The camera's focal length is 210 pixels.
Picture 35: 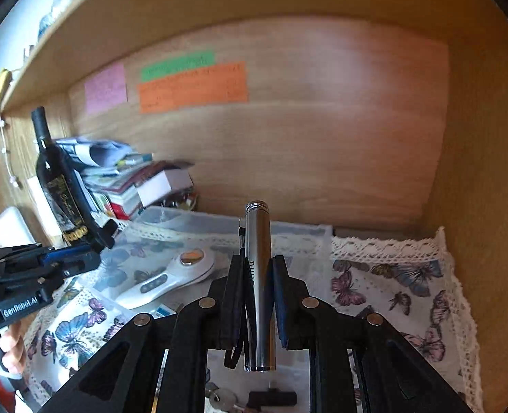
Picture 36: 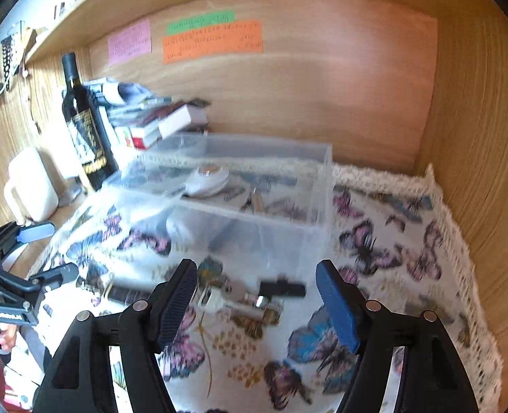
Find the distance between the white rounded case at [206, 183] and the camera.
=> Somewhere near 28.1 centimetres.
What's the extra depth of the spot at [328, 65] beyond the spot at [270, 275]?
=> Roughly 8.1 centimetres farther from the camera.
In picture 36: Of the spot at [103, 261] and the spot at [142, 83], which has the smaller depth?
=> The spot at [103, 261], it seems.
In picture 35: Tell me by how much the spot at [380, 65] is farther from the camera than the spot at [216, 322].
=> About 13.4 centimetres further away.
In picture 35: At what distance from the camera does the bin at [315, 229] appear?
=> Depth: 22.9 centimetres.
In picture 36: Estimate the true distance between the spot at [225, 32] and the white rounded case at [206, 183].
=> Best guess: 28.0 centimetres.
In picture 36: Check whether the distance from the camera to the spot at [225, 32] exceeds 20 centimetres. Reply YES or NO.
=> YES
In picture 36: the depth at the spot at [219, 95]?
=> 36.8 centimetres, roughly.
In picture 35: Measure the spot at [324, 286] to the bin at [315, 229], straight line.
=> ~7.7 centimetres
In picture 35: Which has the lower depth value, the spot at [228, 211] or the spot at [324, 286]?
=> The spot at [324, 286] is closest.
